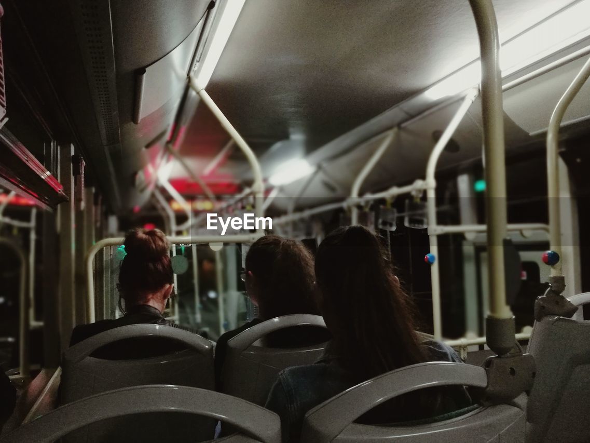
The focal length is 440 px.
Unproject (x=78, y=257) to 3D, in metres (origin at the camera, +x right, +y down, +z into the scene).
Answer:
(-1.64, 0.27, 3.30)

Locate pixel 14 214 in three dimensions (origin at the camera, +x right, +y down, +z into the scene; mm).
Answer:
(-4539, -117, 7068)

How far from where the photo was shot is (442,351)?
115 centimetres

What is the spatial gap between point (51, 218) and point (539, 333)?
3543mm

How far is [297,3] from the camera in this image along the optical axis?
1529 millimetres

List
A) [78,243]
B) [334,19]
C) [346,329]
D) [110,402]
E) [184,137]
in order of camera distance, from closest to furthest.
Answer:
[110,402] < [346,329] < [334,19] < [78,243] < [184,137]

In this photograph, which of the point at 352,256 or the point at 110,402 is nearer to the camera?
the point at 110,402

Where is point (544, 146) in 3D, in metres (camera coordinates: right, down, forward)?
(1.72, -0.52, 3.05)

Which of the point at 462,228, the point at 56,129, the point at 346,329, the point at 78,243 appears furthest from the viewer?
the point at 78,243

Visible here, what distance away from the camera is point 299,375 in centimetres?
102

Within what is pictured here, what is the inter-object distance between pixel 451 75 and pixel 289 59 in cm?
90

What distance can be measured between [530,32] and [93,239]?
325 centimetres

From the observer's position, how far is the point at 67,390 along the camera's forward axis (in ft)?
4.11

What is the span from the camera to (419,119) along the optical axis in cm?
338

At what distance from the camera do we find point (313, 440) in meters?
0.77

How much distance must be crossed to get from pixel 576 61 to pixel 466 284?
252cm

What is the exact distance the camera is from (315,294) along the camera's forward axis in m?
1.19

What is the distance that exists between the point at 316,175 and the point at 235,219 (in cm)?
320

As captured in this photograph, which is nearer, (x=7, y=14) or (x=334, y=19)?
(x=7, y=14)

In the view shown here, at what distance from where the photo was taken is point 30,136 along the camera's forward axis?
6.12 feet

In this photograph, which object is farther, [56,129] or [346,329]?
[56,129]

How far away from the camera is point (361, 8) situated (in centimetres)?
157

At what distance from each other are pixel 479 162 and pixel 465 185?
432 millimetres
